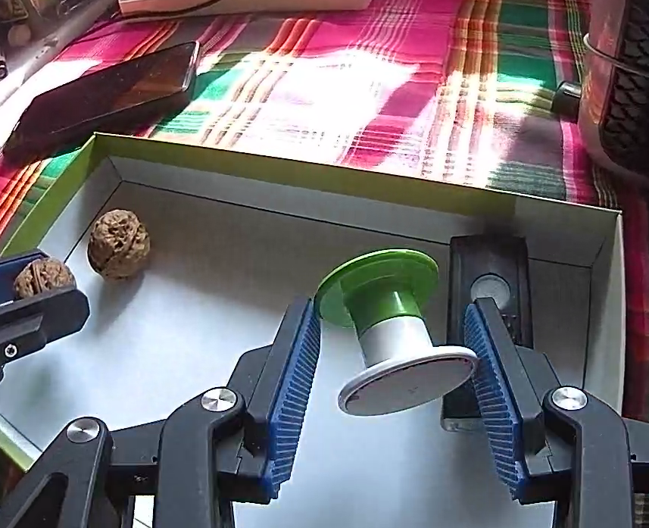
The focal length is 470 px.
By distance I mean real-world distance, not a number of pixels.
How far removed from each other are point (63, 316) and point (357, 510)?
121 mm

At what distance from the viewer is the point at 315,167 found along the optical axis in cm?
17.1

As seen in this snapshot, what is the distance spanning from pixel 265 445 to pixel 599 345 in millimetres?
109

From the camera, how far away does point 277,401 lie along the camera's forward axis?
0.285 ft

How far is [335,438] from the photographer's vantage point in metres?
0.148

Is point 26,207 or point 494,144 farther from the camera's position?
point 26,207

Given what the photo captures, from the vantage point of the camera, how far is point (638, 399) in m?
0.131

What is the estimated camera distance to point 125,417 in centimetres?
16.4

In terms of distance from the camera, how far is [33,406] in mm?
172

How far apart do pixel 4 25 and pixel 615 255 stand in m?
0.663

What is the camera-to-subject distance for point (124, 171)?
231 mm

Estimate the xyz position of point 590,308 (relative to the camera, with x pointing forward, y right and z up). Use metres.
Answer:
(0.147, 0.094, -0.019)

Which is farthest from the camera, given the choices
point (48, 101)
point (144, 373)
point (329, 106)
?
point (48, 101)

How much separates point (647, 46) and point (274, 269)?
16.8 centimetres

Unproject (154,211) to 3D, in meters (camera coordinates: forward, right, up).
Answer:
(0.221, -0.085, 0.024)

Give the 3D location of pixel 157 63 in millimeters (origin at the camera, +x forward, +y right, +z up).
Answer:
(295, -124, 137)

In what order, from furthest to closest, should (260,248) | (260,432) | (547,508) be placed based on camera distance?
(260,248) → (547,508) → (260,432)

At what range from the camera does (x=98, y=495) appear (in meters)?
0.064

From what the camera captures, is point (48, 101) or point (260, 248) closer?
point (260, 248)

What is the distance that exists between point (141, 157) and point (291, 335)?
151 millimetres

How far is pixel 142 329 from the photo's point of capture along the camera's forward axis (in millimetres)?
185

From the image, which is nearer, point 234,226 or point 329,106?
point 234,226

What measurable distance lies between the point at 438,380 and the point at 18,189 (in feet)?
0.964
